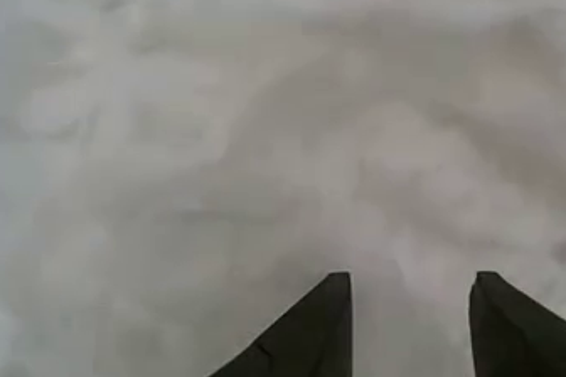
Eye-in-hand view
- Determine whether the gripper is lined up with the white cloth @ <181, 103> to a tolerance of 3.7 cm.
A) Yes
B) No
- B)
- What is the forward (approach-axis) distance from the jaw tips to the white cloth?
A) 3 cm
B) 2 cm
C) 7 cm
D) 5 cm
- D)
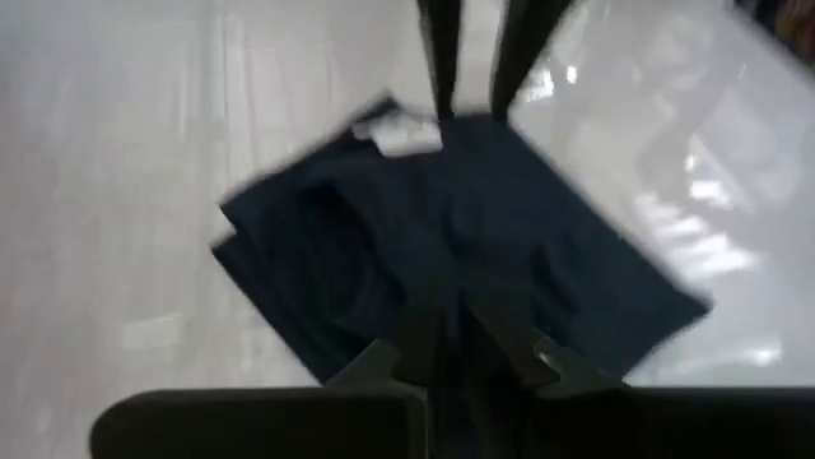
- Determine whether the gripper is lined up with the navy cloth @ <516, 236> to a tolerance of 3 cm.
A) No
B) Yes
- A)
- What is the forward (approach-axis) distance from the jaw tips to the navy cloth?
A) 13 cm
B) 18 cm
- A)
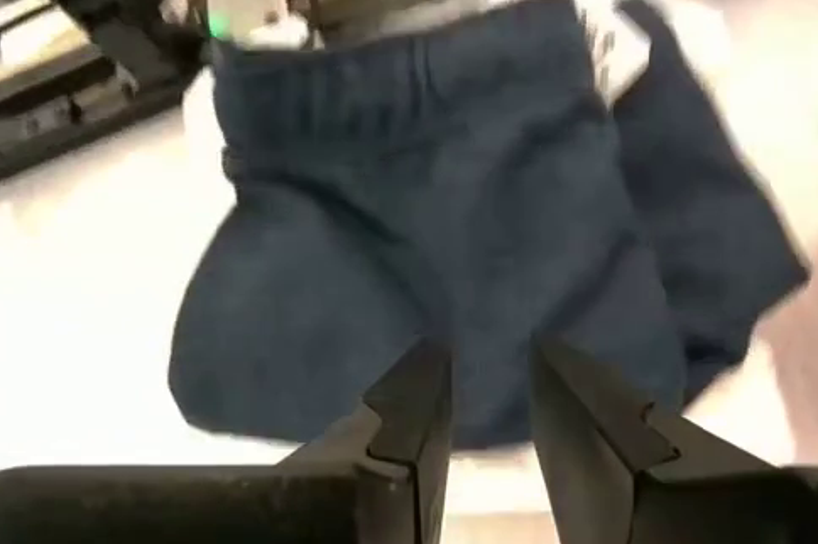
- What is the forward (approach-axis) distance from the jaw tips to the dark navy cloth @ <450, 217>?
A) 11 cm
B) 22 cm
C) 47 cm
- A)
